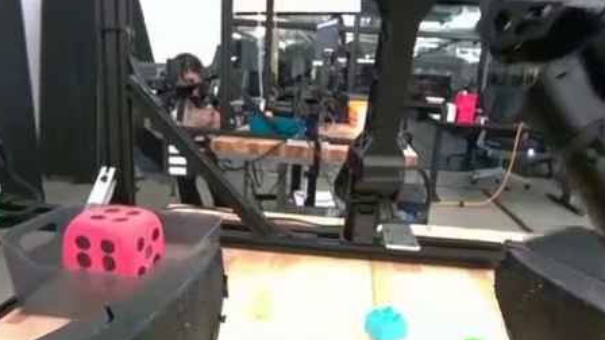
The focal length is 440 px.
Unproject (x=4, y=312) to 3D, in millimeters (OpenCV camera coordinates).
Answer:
(-300, 144, 447)

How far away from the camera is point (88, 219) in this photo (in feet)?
1.49

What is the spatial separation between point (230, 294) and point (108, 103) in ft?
1.04

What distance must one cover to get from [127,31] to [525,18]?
503 millimetres

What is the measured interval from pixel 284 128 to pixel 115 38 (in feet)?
3.91

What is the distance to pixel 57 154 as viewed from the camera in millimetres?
3688

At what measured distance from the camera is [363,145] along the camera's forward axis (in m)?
0.59

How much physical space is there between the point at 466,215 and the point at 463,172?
1039mm

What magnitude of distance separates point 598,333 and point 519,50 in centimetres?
27.3

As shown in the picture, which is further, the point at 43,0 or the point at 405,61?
the point at 43,0

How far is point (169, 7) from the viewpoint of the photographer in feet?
12.23

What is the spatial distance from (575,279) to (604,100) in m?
0.22

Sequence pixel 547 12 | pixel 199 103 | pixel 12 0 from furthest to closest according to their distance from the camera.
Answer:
pixel 12 0 > pixel 199 103 > pixel 547 12

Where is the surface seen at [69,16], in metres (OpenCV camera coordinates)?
(-1.815, -1.193, 3.571)

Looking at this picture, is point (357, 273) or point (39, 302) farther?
point (357, 273)

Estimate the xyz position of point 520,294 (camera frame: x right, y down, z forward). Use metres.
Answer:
(0.046, 0.026, 0.089)

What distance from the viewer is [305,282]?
1.797ft

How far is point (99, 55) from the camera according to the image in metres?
0.61

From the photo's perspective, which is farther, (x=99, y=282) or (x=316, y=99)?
(x=316, y=99)

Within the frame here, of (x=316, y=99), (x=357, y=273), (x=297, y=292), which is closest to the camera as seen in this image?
(x=297, y=292)

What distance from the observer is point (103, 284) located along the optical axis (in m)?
0.43

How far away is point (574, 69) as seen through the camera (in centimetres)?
26.5

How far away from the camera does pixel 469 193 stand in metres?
4.06
